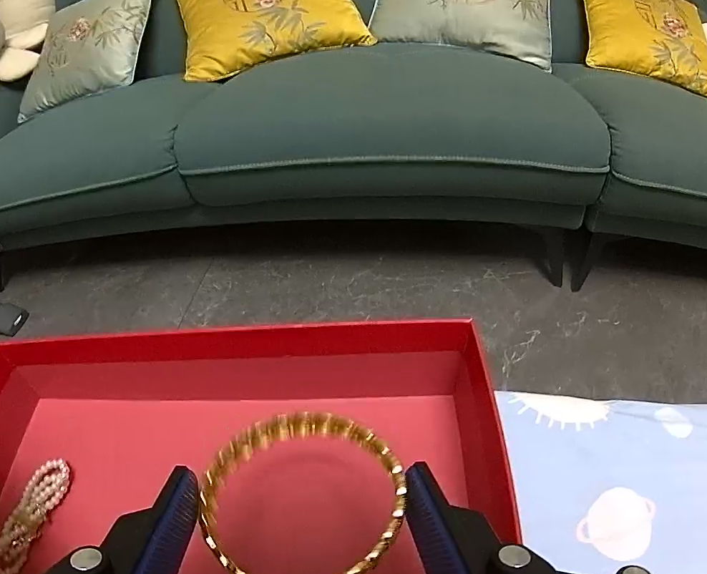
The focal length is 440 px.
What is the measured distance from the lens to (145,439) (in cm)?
18.7

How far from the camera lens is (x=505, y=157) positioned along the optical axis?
61.2 centimetres

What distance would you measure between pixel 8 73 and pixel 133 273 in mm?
775

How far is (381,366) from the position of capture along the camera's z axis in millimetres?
190

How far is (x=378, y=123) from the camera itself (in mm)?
625

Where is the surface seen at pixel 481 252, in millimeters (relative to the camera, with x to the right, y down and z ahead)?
(279, -81, 937)

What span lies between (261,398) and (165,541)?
12.6cm

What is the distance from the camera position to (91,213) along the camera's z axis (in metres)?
0.720

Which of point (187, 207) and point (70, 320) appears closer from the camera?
point (187, 207)

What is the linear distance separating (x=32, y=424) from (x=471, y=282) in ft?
2.620

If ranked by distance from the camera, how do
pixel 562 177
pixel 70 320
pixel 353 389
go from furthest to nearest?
pixel 70 320, pixel 562 177, pixel 353 389

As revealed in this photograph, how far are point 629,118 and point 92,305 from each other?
1.165m

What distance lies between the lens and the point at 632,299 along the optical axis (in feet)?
2.664

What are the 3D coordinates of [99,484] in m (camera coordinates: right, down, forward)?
(-0.120, 0.091, 0.168)

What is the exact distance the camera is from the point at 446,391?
0.649 ft

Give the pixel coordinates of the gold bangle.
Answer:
(301, 500)

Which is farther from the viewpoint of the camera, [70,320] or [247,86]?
[70,320]

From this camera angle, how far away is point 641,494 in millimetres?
153
